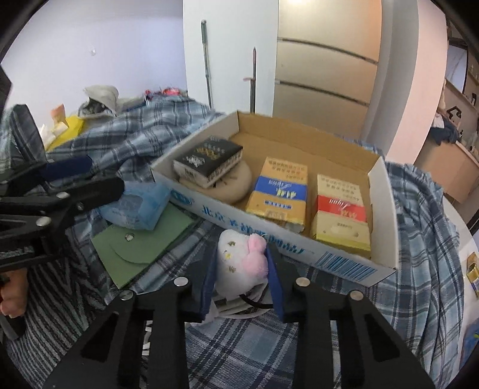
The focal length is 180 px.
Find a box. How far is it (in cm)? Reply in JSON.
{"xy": [278, 196], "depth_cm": 17.5}
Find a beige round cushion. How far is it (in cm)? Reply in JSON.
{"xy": [233, 185], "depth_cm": 18.5}
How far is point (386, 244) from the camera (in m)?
0.12
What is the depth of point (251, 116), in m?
0.27
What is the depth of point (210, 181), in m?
0.17
